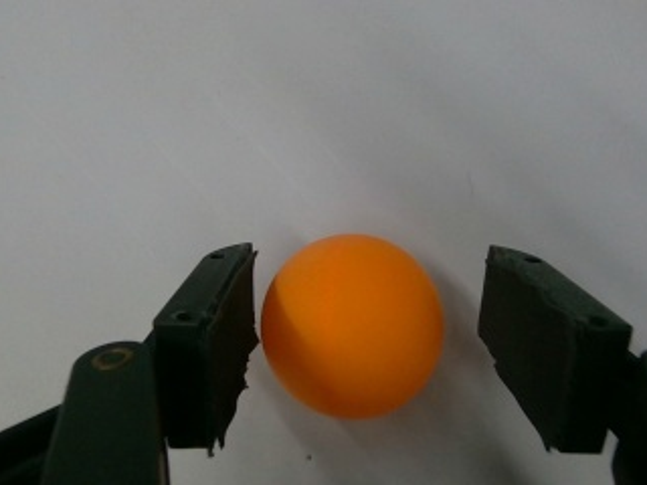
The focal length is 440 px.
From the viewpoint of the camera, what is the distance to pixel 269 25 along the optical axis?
0.145 metres

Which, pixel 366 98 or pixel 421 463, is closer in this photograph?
pixel 421 463

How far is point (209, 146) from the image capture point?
0.434 ft

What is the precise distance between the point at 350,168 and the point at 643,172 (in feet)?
0.265

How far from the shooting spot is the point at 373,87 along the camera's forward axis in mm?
134

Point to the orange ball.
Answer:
[352, 326]

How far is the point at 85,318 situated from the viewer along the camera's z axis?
0.119 metres

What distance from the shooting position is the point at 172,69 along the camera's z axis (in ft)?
0.466

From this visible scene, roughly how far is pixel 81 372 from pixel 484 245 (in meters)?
0.097

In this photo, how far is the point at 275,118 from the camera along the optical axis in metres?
0.133

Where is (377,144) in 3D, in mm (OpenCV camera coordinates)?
(16, -29, 128)

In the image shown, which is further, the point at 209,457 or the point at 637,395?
the point at 209,457

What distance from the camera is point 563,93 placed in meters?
0.129

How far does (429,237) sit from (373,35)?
7.0cm

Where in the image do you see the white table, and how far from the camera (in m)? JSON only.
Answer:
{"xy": [322, 112], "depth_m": 0.133}

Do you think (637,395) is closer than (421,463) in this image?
Yes

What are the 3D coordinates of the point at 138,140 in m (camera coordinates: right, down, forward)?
(-0.057, -0.031, 0.135)

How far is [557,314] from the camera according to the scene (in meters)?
0.070

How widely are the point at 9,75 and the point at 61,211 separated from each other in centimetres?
5.7
